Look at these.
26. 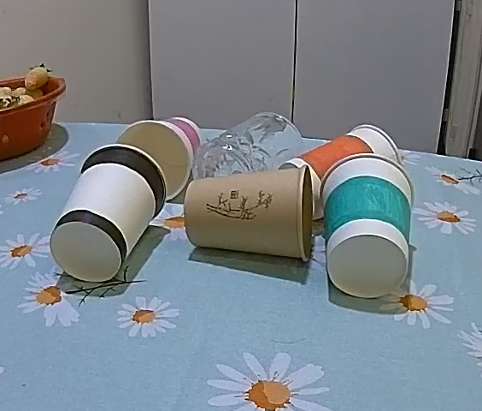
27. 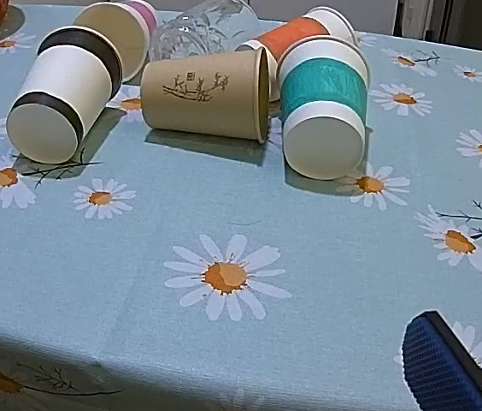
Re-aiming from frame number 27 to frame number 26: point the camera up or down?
up

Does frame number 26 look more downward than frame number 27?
no

